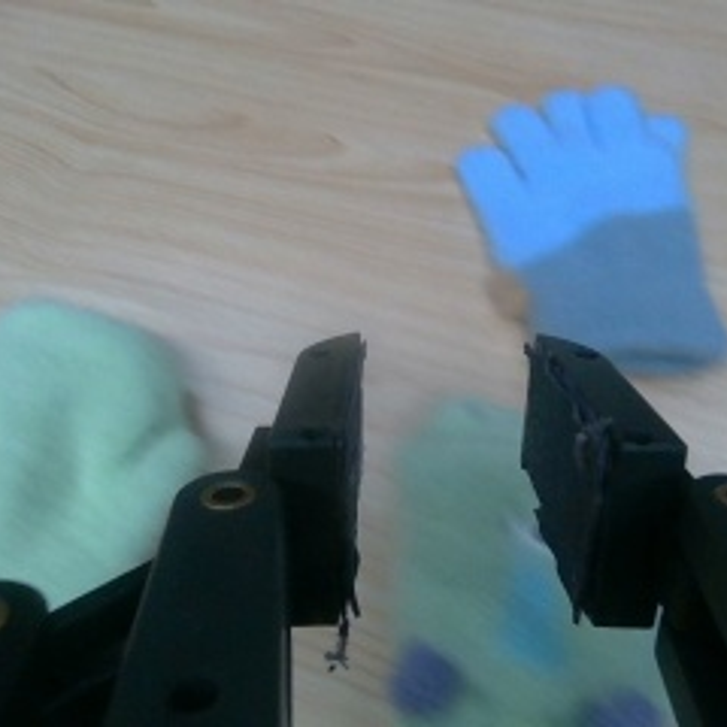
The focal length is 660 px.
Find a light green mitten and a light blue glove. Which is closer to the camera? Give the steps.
Light green mitten: pixel (68, 452), depth ≈ 17.2 cm
Light blue glove: pixel (577, 189), depth ≈ 23.3 cm
Compare the depths: 17.2 < 23.3
Answer: light green mitten
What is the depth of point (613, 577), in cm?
7.7
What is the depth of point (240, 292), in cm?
22.4
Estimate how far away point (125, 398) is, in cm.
17.6
